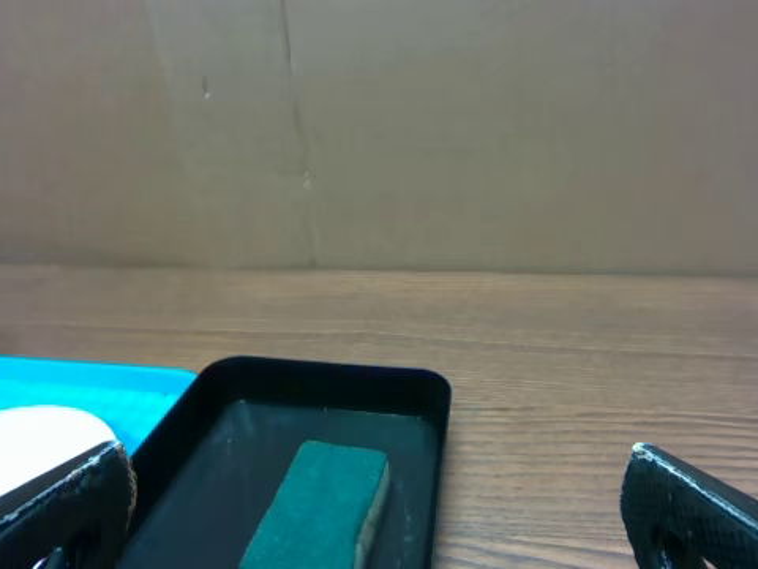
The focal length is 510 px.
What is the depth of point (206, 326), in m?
0.536
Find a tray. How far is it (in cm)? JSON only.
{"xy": [261, 403], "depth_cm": 40.3}
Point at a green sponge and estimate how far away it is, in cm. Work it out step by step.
Location: (318, 523)
Endpoints: (274, 499), (374, 529)
Apparent size = √((374 − 274)² + (529 − 499)²) = 104 px
Actual size ≈ 5.8 cm
Depth = focal length × actual size / apparent size = 510 × 5.8 / 104 = 28.4 cm
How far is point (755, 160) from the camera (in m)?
0.515
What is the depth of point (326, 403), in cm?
39.4
